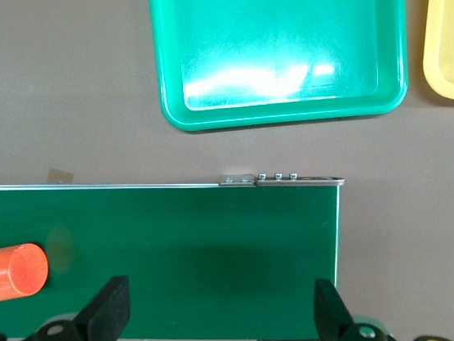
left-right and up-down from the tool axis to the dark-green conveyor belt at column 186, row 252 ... 1.7 inches left, 1.2 inches down
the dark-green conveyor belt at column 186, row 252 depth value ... 11.6 inches
